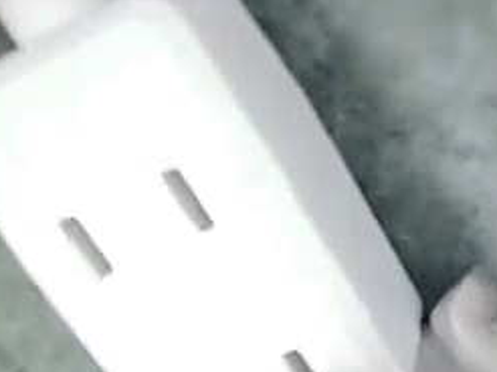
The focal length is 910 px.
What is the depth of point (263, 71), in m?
0.095
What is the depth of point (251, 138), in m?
0.090
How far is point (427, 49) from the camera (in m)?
0.102
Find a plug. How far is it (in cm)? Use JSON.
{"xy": [144, 152], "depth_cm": 9.1}
